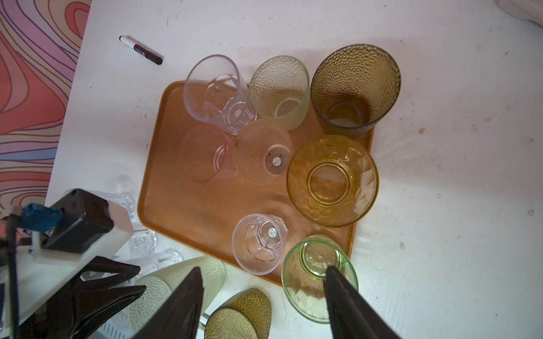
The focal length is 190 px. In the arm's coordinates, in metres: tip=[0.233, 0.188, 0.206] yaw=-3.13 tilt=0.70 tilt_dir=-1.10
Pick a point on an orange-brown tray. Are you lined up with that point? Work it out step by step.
Orange-brown tray: pixel (176, 199)
Spot straight below the gripper: (305, 226)
Offset right in the image ≈ -0.232 m
Offset up in the image ≈ 0.036 m
Image right, in the arm's axes = (cos(yaw), sin(yaw)) = (cos(-3.13), sin(-3.13)) = (-1.000, -0.012)
Image up, in the arm's axes = (-sin(yaw), cos(yaw)) = (0.012, -1.000)
Move = offset right × image right + offset up × image up = -0.232 × (-1.000, -0.012) + 0.036 × (0.012, -1.000) = (0.232, -0.033) m
Goal = tip + move = (0.233, 0.188) + (0.232, -0.033) = (0.465, 0.155) m
Length of the move = √(0.232² + (-0.033)²) = 0.234 m
Lined up (within 0.02 m)? 0.234 ≥ 0.02, so no
